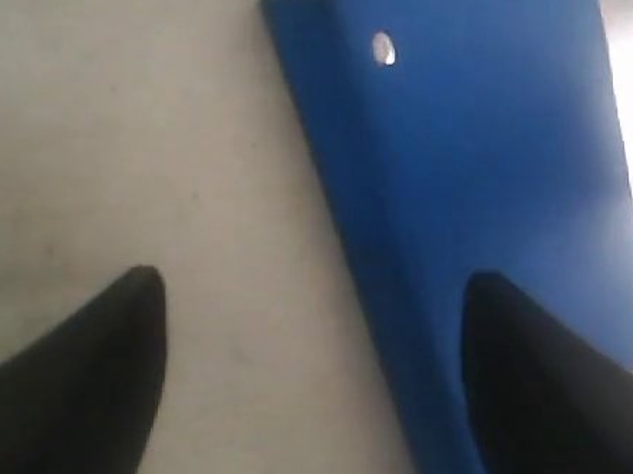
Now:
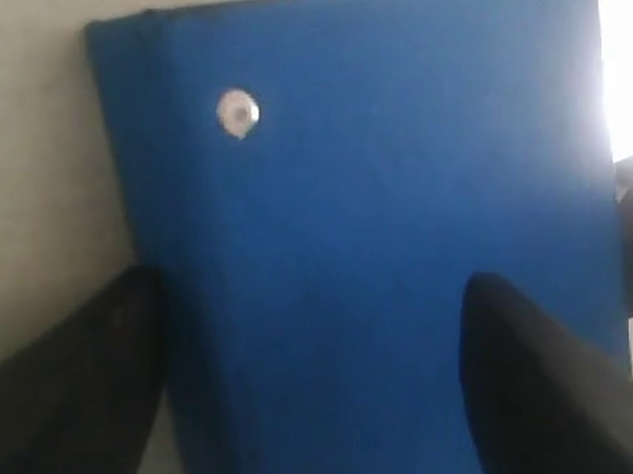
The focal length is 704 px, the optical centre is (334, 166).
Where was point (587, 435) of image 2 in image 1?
on the gripper
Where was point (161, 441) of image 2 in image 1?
on the gripper
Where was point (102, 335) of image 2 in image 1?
on the gripper
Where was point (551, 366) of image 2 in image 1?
on the gripper
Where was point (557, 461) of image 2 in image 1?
on the gripper
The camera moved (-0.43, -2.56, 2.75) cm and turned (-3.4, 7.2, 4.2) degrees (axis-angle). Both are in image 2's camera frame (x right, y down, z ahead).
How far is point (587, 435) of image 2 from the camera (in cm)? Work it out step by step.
Match in image 1: it moves with the camera, so can't triangulate
Depth by eye: about 6.5 cm
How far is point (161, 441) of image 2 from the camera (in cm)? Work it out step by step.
Match in image 1: it moves with the camera, so can't triangulate
Depth by eye: about 9.9 cm
